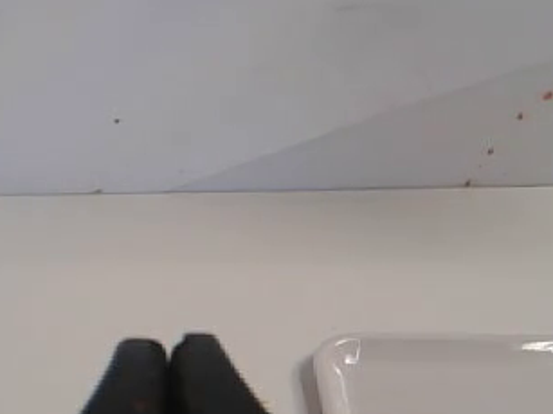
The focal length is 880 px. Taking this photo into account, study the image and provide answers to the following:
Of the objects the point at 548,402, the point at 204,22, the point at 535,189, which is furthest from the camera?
the point at 535,189

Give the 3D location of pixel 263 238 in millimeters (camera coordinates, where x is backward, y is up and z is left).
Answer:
(-652, -23, 9)

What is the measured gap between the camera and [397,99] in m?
0.706

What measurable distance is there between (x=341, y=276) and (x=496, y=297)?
0.319 ft

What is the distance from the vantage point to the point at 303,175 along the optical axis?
0.729 m

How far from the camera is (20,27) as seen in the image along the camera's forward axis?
626 millimetres

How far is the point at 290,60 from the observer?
0.674 metres

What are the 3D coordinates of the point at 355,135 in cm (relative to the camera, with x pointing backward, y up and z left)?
(-71.7, 5.6, -6.2)

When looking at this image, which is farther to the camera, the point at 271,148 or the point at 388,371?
the point at 271,148

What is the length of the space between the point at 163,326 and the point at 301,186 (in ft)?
0.776

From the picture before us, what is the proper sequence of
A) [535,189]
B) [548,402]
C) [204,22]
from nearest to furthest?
[548,402] → [204,22] → [535,189]

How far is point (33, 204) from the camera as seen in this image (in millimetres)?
684

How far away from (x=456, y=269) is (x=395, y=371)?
0.465 ft

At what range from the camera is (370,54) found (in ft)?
2.238

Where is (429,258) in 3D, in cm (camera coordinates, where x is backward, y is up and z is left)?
(-63.9, -3.6, -10.5)

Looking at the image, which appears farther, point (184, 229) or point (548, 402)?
point (184, 229)

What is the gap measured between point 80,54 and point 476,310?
0.328 metres

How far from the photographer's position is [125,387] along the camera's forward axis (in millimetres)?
108

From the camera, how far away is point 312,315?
0.558 metres

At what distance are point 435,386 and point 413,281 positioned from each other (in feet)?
0.387

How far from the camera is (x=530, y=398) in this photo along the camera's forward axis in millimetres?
492

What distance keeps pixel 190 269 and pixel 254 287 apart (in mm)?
48

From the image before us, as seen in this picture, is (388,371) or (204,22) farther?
(204,22)
